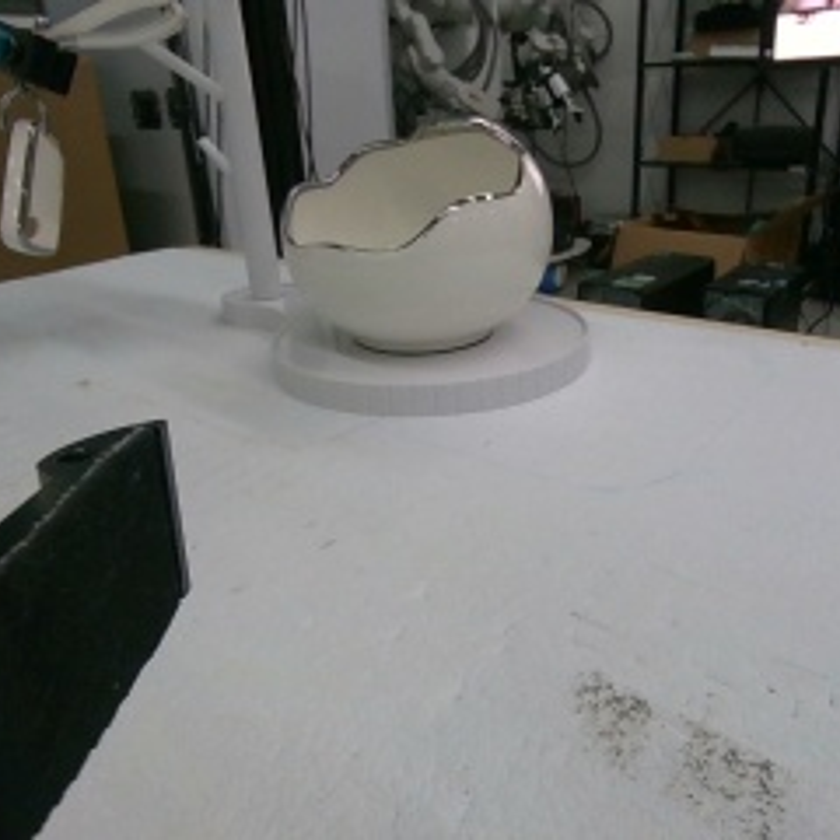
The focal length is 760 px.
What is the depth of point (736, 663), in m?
0.19
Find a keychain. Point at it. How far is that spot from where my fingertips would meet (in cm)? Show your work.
Where the fingertips would meet: at (521, 463), depth ≈ 11.2 cm
Keychain: at (36, 162), depth ≈ 38.3 cm
Forward = object depth - fingertip depth = 38.3 - 11.2 = 27.1 cm
Right of the fingertips ≈ -22.4 cm
Down from the fingertips ≈ -13.6 cm
Distance = √(forward² + right² + down²) = √(27.1² + (-22.4)² + (-13.6)²) = 37.7 cm
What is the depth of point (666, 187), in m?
3.19
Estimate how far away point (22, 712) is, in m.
0.06
